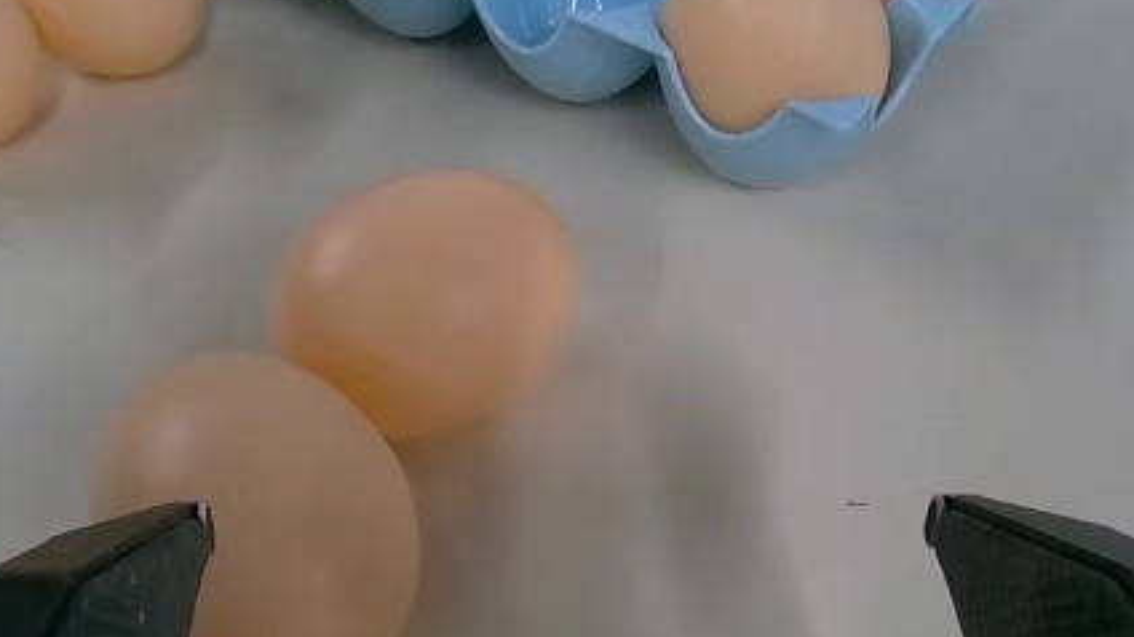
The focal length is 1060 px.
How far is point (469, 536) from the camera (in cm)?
16.3
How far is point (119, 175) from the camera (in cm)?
23.0
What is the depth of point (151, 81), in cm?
25.2
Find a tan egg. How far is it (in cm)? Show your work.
Location: (426, 293)
Edges: (331, 212), (539, 375)
Apparent span = sqrt((539 - 331)**2 + (375 - 212)**2) = 264 px
Physical span ~ 4.2 cm
Distance from the camera = focal length * physical span / apparent span = 1060 * 4.2 / 264 = 16.9 cm
